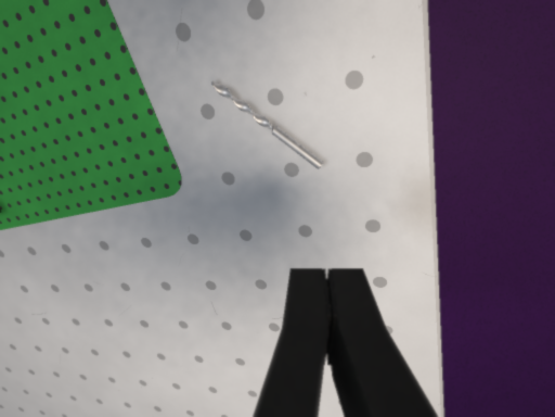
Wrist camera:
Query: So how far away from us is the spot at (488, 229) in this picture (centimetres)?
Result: 76.8 cm.
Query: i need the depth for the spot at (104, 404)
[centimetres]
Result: 31.2 cm.
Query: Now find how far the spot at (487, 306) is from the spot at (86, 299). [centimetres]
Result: 94.1 cm.
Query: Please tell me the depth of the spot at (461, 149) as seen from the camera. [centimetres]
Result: 70.5 cm.
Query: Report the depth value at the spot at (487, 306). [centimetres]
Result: 85.9 cm.
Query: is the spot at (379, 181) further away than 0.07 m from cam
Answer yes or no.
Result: Yes.
